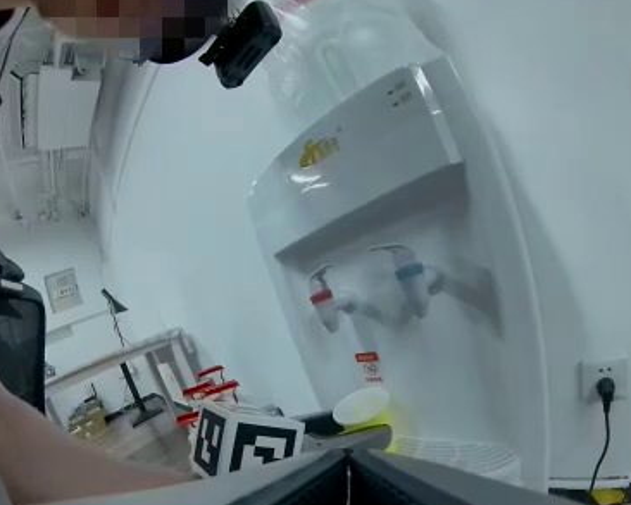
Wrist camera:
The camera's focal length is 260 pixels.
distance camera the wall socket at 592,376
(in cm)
approx. 27.3 cm
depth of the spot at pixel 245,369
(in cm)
approx. 103.1 cm
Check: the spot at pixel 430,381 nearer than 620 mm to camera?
yep
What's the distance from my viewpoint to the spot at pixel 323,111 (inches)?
approx. 14.1 in
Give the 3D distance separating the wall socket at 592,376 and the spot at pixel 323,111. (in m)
approx. 0.629 m
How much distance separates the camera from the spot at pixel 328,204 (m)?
approx. 0.270 m
